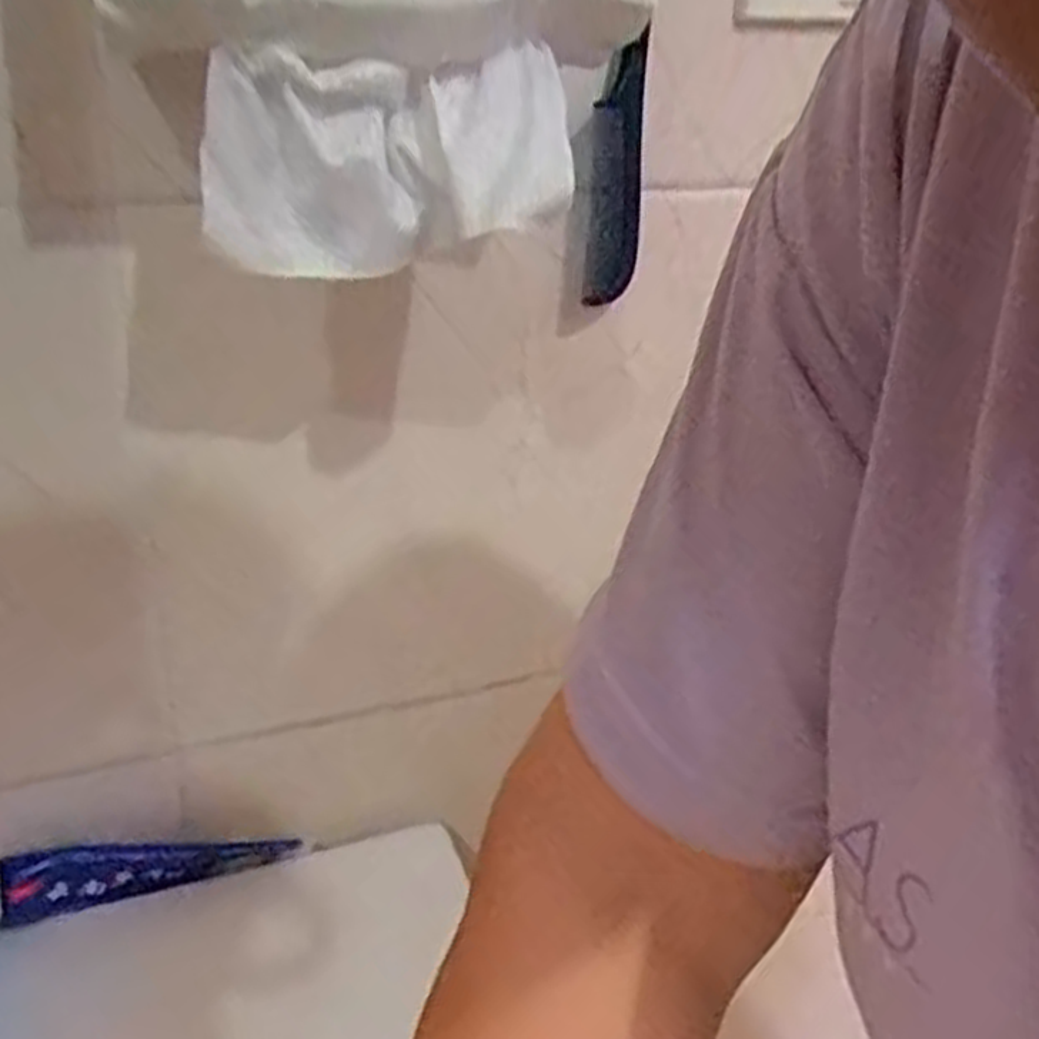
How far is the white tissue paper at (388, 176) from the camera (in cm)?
43.2
